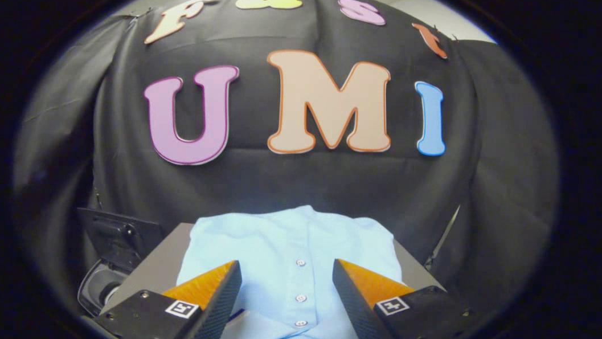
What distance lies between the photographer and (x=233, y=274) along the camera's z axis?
0.11 meters

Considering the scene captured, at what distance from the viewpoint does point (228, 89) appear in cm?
37.1

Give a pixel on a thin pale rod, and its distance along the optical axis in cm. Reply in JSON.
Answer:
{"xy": [445, 234], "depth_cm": 54.5}

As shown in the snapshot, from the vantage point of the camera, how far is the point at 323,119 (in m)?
0.40

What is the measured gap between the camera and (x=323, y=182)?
448 millimetres

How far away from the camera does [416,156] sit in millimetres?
476

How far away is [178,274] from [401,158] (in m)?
0.56

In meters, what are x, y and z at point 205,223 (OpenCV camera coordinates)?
(-0.131, 0.083, 0.221)

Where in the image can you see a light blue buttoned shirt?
(286,247)

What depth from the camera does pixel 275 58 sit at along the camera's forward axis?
36.1 cm

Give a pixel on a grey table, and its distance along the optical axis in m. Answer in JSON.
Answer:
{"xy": [156, 267], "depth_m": 0.135}

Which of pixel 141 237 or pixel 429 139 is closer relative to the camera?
pixel 141 237

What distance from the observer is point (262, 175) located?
0.43 meters

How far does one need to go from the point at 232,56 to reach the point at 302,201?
45.7 cm

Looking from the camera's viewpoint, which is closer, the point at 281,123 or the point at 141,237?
the point at 141,237

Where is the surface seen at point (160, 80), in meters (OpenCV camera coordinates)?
(-0.368, -0.295, 0.338)

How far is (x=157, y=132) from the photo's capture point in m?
0.38

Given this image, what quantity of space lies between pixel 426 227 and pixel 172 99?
901 mm

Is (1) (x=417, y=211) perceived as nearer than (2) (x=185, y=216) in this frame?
No

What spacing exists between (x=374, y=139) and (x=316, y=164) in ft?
0.54

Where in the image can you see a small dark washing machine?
(103, 285)
